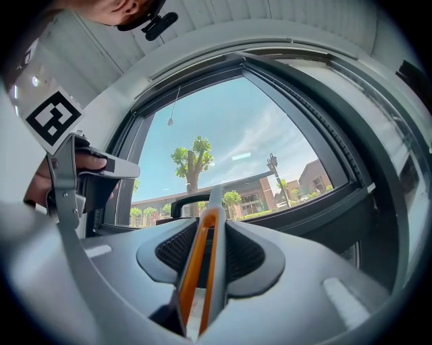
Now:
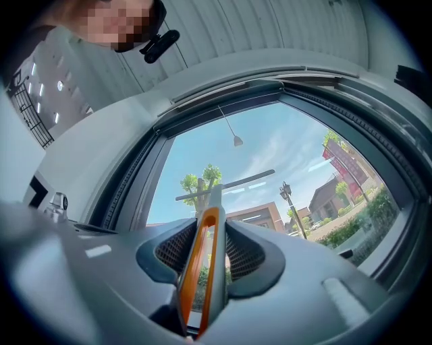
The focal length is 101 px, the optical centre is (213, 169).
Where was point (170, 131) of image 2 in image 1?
[146, 111]
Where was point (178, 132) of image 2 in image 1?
[154, 110]
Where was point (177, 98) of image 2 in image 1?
[154, 76]
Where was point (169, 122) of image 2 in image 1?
[143, 104]
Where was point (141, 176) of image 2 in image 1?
[124, 152]
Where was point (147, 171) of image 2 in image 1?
[128, 148]
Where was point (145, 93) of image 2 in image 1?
[121, 80]
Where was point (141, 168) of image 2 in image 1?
[123, 146]
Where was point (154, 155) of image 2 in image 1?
[133, 135]
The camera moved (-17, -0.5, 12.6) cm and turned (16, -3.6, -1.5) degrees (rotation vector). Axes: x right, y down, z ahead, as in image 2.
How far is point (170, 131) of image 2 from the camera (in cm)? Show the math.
In image 1: (146, 111)
Lens distortion: too large to triangulate
Depth by eye ≈ 57.7 cm
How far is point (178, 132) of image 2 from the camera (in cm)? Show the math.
In image 1: (154, 110)
Lens distortion: too large to triangulate
Depth by eye ≈ 60.0 cm
